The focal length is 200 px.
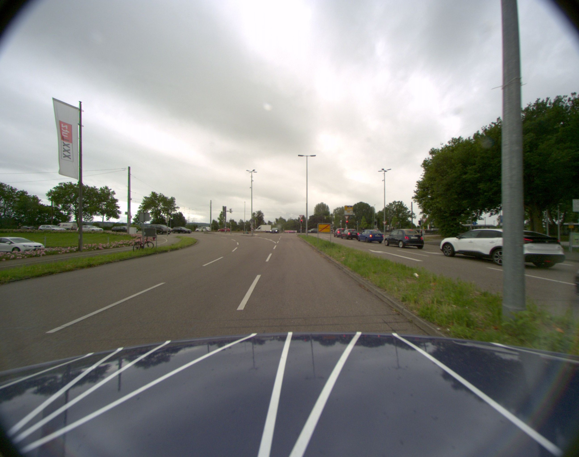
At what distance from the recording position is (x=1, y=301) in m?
5.37

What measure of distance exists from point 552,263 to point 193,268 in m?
13.8

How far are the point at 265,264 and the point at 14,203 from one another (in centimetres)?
11966

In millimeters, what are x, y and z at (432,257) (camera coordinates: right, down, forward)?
(7671, 1459, 11003)

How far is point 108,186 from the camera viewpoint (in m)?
74.1

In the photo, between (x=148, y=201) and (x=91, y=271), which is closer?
(x=91, y=271)

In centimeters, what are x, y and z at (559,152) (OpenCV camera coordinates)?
(1680, -487, 1271)

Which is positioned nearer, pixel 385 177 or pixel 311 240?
pixel 311 240

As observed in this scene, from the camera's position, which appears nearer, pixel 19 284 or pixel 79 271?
pixel 19 284

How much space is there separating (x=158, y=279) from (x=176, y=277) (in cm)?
57

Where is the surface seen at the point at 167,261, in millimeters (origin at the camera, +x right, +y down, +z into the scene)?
(-7005, 1764, 11554)

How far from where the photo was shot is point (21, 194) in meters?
74.7

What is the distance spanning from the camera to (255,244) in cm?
2222

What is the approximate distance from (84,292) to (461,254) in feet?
48.4

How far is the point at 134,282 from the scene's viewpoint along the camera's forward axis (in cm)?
707

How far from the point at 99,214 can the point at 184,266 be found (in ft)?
308

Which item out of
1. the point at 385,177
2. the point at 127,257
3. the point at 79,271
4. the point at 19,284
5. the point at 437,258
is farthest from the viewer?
the point at 385,177

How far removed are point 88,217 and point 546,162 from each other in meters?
114

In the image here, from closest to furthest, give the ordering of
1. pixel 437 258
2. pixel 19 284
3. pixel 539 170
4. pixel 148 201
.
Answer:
pixel 19 284
pixel 437 258
pixel 539 170
pixel 148 201

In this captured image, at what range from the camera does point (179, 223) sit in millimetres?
76900

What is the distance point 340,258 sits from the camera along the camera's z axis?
30.3ft

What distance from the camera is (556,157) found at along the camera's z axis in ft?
39.7

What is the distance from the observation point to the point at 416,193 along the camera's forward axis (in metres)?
38.1
